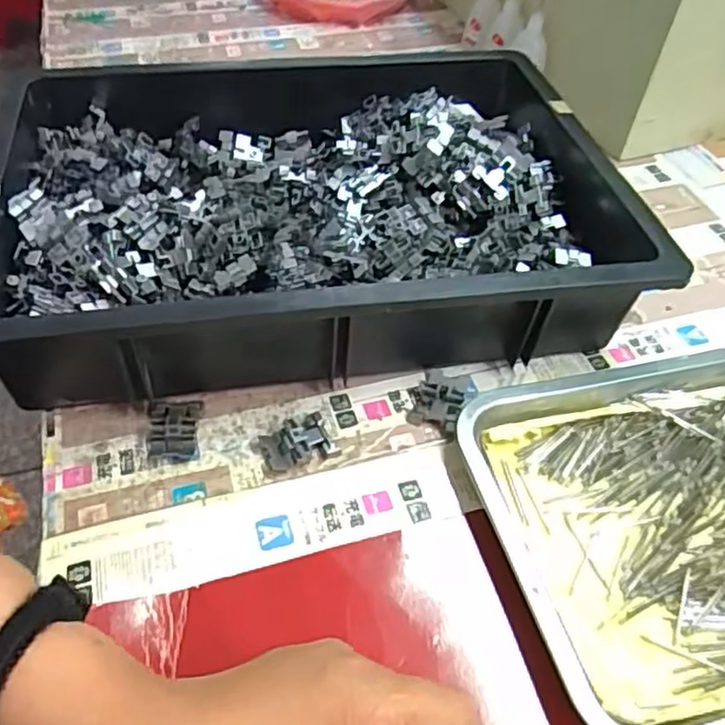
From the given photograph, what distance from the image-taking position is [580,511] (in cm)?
40.9

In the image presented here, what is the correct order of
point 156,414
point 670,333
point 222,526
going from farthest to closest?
point 670,333 → point 156,414 → point 222,526

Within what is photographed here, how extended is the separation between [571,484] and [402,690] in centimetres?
20.5

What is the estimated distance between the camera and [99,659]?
252 mm

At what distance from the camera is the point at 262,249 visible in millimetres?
461

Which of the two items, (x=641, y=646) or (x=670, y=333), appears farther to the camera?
(x=670, y=333)

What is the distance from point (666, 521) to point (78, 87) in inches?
21.95

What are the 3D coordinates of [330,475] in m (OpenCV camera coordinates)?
(-0.020, 0.069, 0.415)

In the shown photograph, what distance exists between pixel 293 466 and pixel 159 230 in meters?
0.20

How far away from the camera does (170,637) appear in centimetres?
34.3

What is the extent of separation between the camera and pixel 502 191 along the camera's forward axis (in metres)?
0.53

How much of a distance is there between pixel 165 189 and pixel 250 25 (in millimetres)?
432

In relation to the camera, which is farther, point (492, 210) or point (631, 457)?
point (492, 210)

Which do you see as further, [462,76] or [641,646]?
[462,76]

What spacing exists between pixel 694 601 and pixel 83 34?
0.88 meters

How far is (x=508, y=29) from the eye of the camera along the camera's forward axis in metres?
0.76

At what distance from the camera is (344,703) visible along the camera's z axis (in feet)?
0.81

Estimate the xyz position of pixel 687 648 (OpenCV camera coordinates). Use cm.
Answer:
(16.6, 14.6, 35.9)

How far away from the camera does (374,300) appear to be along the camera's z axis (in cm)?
39.0

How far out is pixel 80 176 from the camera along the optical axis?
531mm

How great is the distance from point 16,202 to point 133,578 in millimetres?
266

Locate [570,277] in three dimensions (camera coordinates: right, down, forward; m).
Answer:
(0.127, -0.052, 0.414)

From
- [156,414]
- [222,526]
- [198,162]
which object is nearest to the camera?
[222,526]
